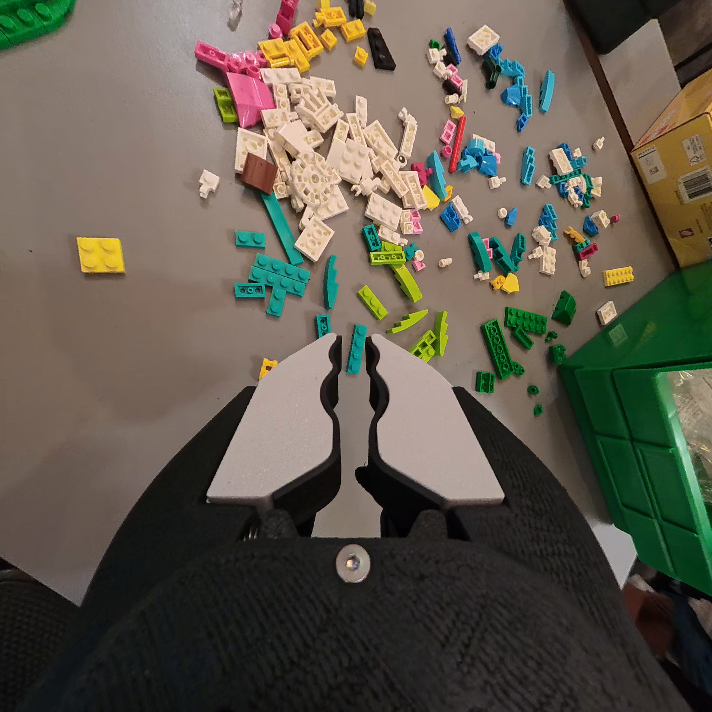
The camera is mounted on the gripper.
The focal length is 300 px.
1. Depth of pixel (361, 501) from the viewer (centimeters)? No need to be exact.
20
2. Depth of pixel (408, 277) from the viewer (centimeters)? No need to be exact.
21
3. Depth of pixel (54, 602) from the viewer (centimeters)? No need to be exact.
15
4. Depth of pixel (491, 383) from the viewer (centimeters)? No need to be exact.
24
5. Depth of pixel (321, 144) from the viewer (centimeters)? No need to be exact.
19
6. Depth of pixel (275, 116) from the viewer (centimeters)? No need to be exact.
17
